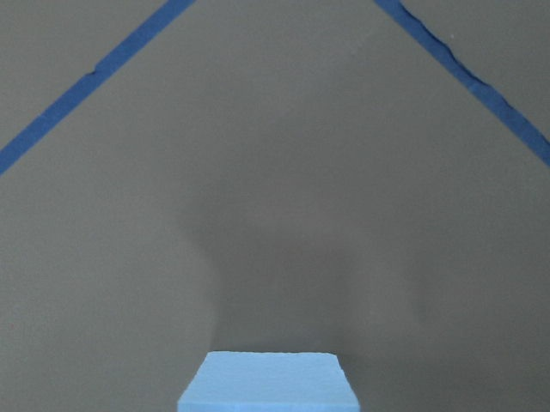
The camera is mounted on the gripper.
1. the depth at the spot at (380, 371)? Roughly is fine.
0.19 m
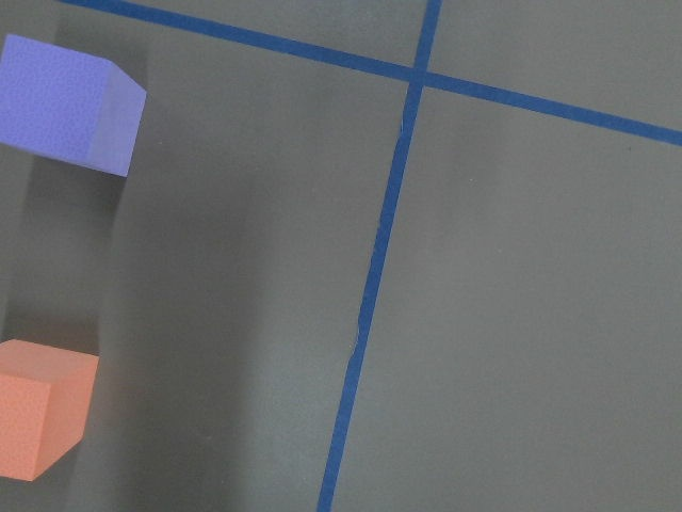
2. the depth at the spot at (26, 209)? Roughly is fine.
0.34 m
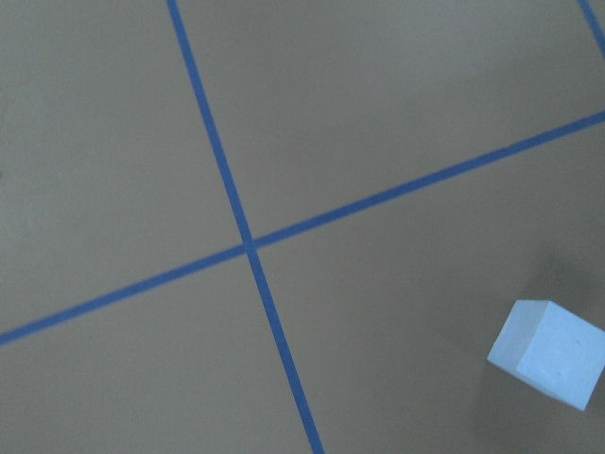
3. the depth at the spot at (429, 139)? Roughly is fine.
0.43 m
